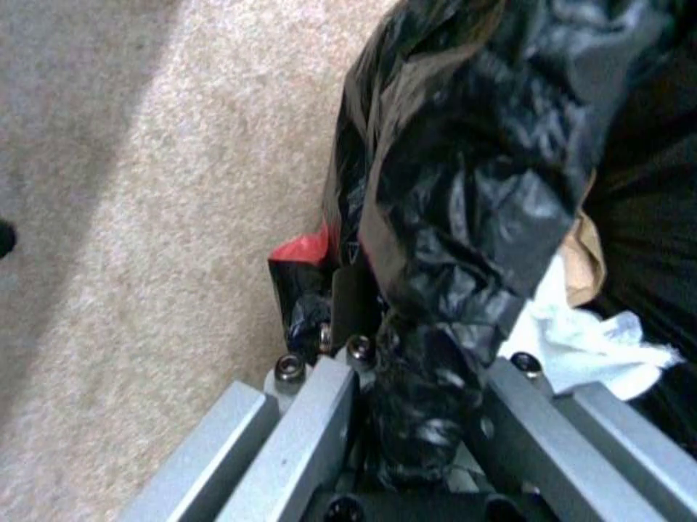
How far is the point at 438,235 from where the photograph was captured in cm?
6.5

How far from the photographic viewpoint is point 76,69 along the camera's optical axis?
343mm

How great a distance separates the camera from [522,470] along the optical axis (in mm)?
77

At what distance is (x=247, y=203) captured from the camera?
0.339 meters

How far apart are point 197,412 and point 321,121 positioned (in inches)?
9.54

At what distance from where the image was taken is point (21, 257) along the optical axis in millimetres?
288

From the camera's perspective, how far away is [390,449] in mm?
81

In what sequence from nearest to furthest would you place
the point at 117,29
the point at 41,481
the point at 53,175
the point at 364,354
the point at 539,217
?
the point at 539,217, the point at 364,354, the point at 41,481, the point at 53,175, the point at 117,29

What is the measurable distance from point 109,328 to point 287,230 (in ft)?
0.525

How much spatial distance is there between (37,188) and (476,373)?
383 millimetres

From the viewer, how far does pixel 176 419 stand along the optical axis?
27.9 cm

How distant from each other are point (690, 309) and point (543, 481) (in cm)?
19.8

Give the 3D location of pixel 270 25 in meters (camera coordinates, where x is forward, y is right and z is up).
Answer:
(0.401, -0.087, 0.200)

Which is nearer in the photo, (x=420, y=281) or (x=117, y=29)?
(x=420, y=281)

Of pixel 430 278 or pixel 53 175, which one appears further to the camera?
pixel 53 175

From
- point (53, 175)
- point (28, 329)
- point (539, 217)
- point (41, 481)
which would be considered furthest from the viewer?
point (53, 175)

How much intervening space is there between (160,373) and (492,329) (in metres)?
0.289

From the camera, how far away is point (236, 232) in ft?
1.080

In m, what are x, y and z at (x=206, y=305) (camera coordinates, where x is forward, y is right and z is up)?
(0.306, -0.122, -0.030)

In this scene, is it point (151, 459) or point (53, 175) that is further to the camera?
point (53, 175)

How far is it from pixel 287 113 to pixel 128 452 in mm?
270

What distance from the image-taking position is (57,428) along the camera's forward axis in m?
0.261

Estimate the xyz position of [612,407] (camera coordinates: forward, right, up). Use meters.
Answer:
(0.080, 0.060, -0.025)
